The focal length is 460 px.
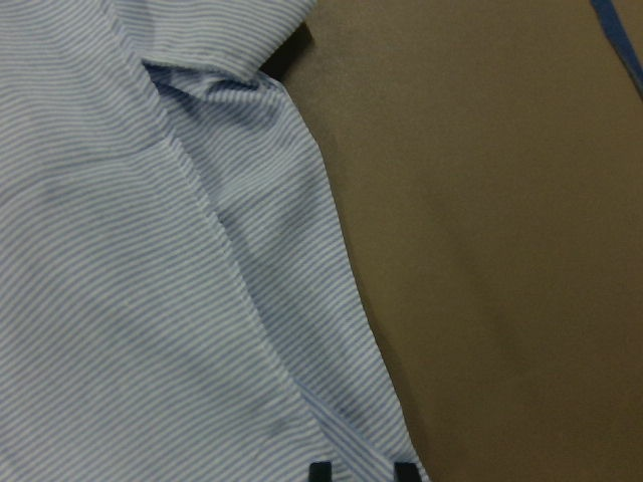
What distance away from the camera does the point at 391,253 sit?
18.7 centimetres

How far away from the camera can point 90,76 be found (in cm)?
18.3

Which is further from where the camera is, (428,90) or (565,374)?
(428,90)

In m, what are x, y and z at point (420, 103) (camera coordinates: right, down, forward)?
(0.042, -0.058, 0.199)

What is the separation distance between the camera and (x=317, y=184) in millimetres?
187

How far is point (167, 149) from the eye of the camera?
0.607 feet

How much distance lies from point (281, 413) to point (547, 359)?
0.341 ft

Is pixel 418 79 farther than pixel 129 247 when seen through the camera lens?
Yes

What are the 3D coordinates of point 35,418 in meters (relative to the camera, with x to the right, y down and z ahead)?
(-0.098, 0.061, 0.158)

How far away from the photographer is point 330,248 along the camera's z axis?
18.4 centimetres

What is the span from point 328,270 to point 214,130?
0.247 ft

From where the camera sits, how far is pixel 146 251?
0.171 metres

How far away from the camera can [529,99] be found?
0.201m

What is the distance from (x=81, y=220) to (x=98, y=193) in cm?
1.2

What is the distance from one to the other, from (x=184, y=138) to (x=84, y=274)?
6.7 cm

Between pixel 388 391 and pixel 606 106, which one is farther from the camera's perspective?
pixel 606 106

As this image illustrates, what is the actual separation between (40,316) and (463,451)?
0.523ft

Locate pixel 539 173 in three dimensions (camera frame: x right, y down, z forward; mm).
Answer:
(91, -28, 195)

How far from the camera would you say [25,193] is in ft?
0.553

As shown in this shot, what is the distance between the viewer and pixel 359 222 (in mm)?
189

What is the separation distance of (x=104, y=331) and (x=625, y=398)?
0.195 metres
